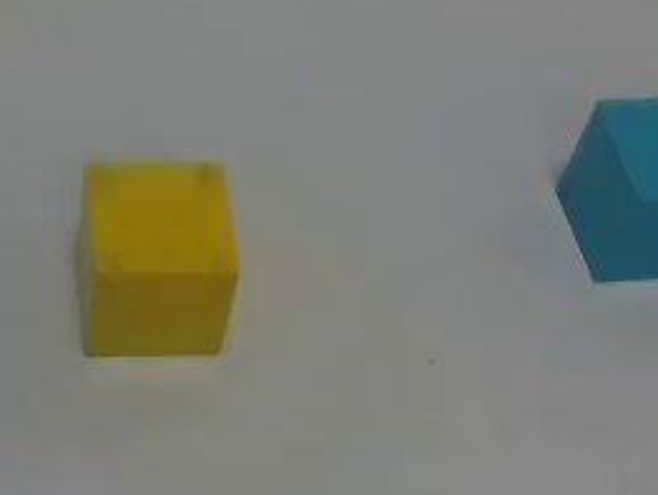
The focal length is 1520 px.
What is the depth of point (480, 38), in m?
0.54
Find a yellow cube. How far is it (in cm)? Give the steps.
Position in the image: (159, 260)
Edge pixels: (158, 164), (158, 355)
Apparent size = 355 - 164 = 191 px
Real size ≈ 5.5 cm
Distance from the camera = focal length · real size / apparent size = 1520 · 5.5 / 191 = 43.8 cm
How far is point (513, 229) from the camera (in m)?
0.48
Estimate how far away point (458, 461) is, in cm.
43.0
